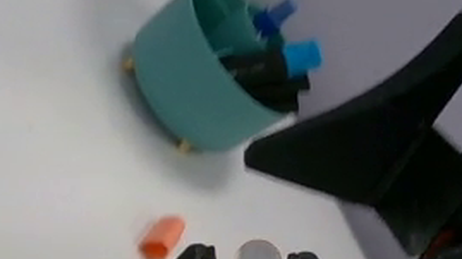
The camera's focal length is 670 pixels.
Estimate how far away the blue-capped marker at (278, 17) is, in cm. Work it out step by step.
Physical size ≈ 4.1 cm
Opposite edges: (254, 28), (295, 10)
Apparent size = √((295 − 254)² + (28 − 10)²) = 45 px
Distance from the camera = focal length × physical size ÷ apparent size = 670 × 4.1 ÷ 45 = 61.0 cm
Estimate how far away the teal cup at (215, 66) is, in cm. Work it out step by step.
Physical size ≈ 11.4 cm
Opposite edges: (153, 113), (257, 35)
Apparent size = √((257 − 153)² + (113 − 35)²) = 130 px
Distance from the camera = focal length × physical size ÷ apparent size = 670 × 11.4 ÷ 130 = 58.8 cm
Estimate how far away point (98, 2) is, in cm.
63.3
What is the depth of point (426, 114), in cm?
29.5
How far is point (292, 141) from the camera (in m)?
0.275
